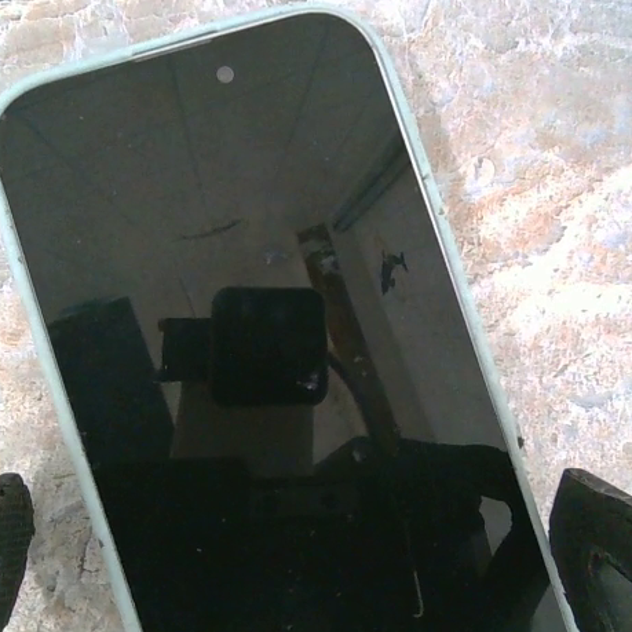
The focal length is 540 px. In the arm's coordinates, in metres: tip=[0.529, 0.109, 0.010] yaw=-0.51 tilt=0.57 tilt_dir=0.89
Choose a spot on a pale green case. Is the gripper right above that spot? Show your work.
Pale green case: at (64, 380)
Spot straight below the gripper: (291, 502)
Gap right in the image ≈ -0.039 m
Gap up in the image ≈ 0.022 m
Image right, in the arm's axes = (cos(yaw), sin(yaw)) = (cos(-0.51), sin(-0.51)) = (0.873, -0.488)
Image up, in the arm's axes = (-sin(yaw), cos(yaw)) = (0.488, 0.873)
Move = gap right × image right + gap up × image up = -0.039 × (0.873, -0.488) + 0.022 × (0.488, 0.873) = (-0.023, 0.038) m
New position = tip + move = (0.529, 0.109) + (-0.023, 0.038) = (0.506, 0.147) m
Length of the move = √((-0.023)² + 0.038²) = 0.044 m
Lined up (within 0.02 m)? 0.044 ≥ 0.02, so no
